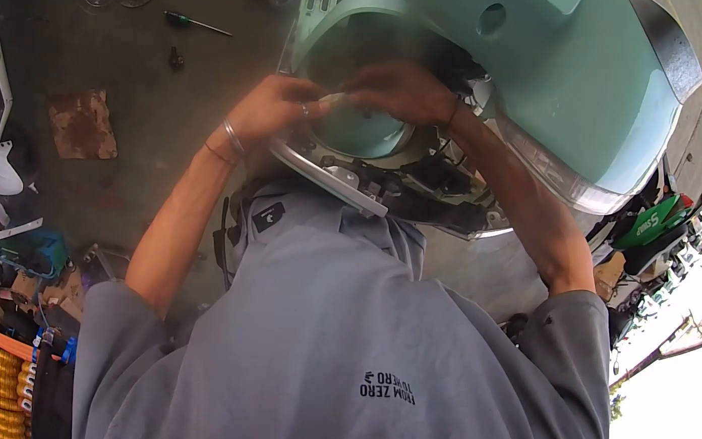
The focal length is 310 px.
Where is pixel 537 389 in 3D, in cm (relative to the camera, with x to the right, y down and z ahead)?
(16.2, 14.5, 20.2)

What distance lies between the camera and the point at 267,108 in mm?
322

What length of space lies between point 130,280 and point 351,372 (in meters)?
0.288

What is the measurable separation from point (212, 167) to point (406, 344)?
267 millimetres

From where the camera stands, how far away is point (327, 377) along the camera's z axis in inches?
7.47

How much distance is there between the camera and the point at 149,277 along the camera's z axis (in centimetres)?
30.4

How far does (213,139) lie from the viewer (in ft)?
1.005

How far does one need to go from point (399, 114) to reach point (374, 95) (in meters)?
0.038

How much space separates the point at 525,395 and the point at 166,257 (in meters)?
0.389

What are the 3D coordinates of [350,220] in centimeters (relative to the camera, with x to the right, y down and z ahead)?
(0.0, 0.1, 44.3)

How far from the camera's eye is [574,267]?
0.938ft

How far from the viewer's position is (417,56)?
1.053 feet

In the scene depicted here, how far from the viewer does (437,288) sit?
1.106 ft

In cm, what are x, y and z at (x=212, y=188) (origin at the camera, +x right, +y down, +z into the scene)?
(-15.6, -3.5, 32.7)

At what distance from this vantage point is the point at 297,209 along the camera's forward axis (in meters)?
0.416

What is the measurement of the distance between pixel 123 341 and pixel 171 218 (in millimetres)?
153

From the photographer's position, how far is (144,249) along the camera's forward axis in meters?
0.305
